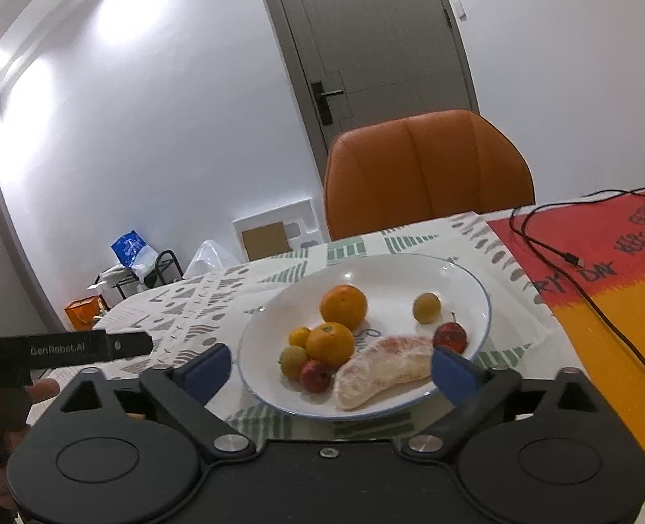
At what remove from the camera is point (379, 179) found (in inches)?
27.16

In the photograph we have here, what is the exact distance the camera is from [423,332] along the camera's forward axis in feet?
0.870

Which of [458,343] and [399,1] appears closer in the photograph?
[458,343]

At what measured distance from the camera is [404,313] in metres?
0.295

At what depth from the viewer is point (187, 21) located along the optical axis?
1332mm

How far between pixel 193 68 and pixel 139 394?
6.074 feet

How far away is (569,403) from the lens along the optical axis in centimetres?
6.6

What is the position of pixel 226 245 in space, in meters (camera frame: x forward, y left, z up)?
(1.857, 0.553, 0.096)

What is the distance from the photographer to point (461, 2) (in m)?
1.071

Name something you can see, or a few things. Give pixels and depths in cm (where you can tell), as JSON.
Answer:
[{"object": "pale pink pomelo segment", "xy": [387, 370], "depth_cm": 22.1}, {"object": "black cable", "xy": [586, 295]}, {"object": "small yellow-orange fruit", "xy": [299, 336], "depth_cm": 28.0}, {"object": "white plate", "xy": [474, 286], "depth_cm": 24.7}]

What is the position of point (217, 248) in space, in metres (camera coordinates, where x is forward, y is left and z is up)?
(1.722, 0.564, 0.073)

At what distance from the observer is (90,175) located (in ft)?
5.658

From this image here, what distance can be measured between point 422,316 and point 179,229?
72.60 inches

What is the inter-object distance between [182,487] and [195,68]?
188.2cm

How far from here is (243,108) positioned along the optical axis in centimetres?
153.7

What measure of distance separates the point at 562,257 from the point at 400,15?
61.19 inches

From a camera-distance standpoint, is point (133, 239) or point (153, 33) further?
point (133, 239)

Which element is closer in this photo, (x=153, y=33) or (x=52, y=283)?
(x=153, y=33)
